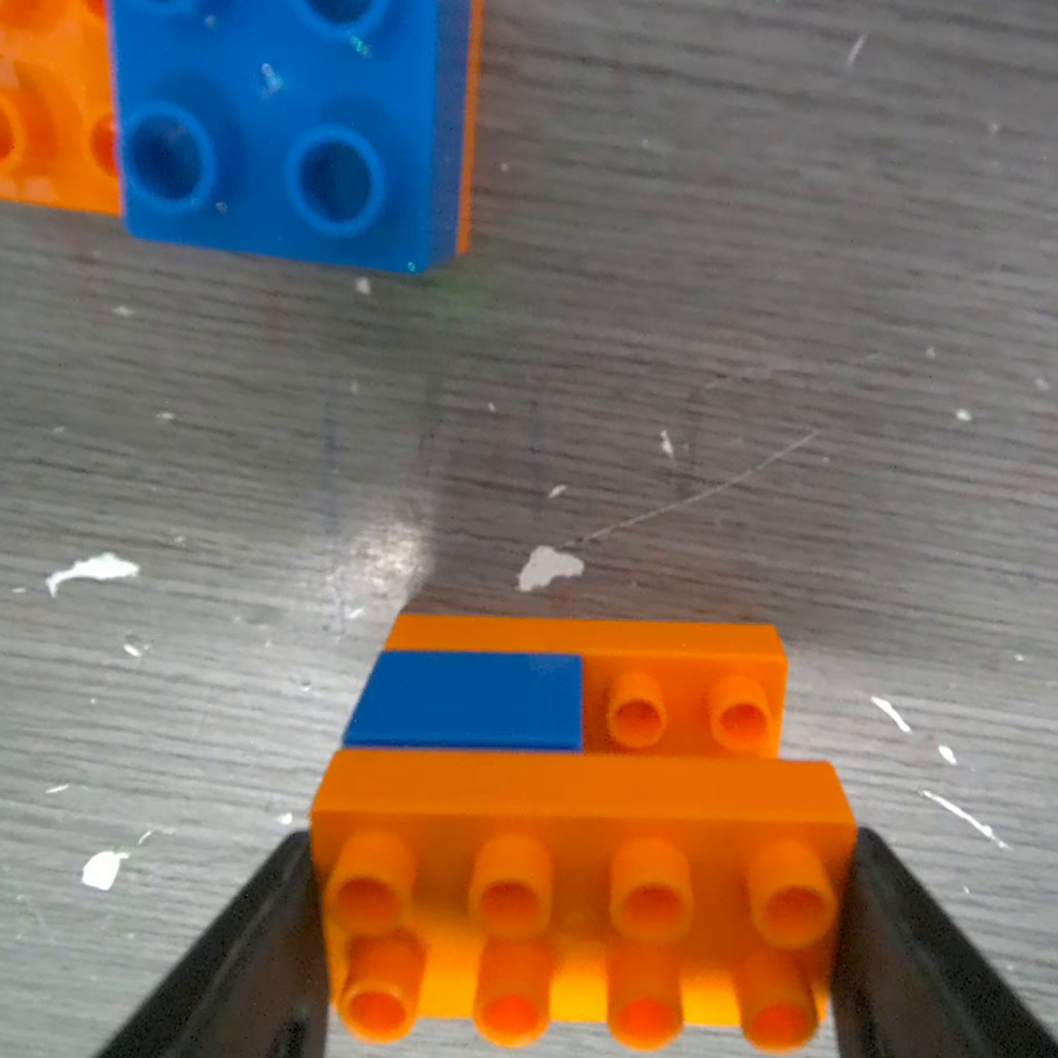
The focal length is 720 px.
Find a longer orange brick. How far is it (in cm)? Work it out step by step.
Pixel: (541, 888)
Edges: (324, 895), (841, 906)
Span in the image = sqrt((841 - 324)^2 + (906 - 895)^2) = 517 px
Actual span ≈ 5.7 cm
Distance = focal length * actual span / span in the image = 720 * 5.7 / 517 = 7.9 cm
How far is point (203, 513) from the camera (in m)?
0.114
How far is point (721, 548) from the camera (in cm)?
11.4
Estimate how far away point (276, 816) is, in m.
0.132
